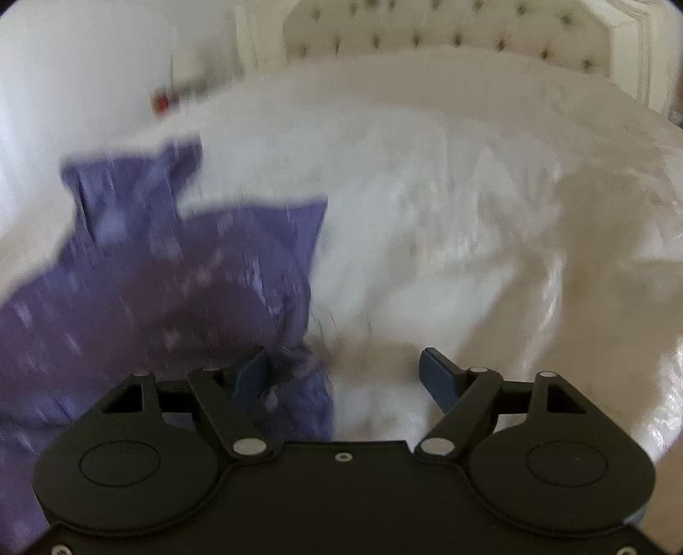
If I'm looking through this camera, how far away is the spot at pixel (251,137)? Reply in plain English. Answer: That's 482 millimetres.
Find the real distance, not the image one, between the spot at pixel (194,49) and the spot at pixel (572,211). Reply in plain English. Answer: That's roughly 1740 millimetres.
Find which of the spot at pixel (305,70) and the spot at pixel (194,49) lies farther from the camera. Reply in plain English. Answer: The more distant is the spot at pixel (194,49).
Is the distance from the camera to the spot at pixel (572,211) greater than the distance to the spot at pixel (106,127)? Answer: No
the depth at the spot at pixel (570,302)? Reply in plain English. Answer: Depth: 162 millimetres.
